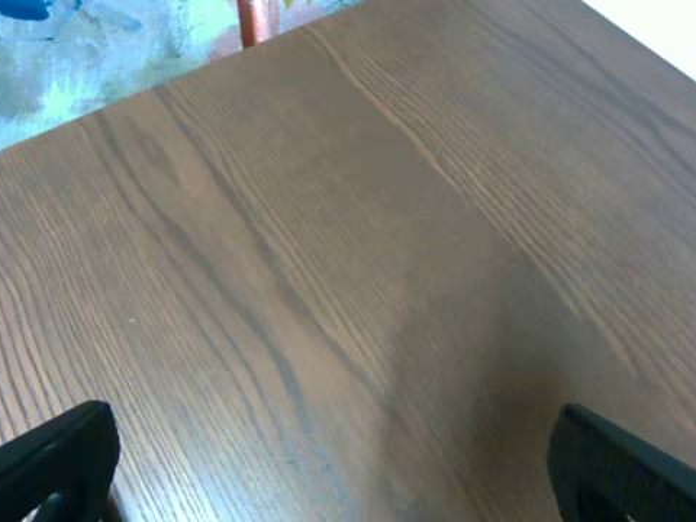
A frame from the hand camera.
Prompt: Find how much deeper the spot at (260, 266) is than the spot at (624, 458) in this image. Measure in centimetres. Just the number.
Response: 34.6

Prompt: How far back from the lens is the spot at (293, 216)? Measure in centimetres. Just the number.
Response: 44.5

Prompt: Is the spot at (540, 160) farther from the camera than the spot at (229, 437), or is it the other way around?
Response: spot at (540, 160)

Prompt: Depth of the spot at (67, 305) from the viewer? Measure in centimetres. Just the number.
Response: 39.2

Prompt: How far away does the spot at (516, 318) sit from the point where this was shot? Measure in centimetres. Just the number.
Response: 41.0

